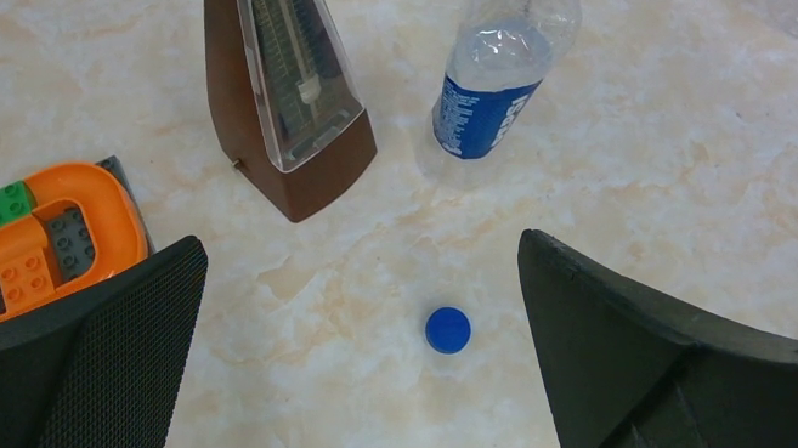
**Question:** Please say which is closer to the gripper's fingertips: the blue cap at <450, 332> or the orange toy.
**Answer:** blue cap

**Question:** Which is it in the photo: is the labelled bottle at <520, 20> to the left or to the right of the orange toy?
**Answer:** right

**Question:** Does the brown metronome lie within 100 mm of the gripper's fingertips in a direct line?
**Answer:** no

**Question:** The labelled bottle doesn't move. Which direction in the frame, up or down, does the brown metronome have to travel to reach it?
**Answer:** up

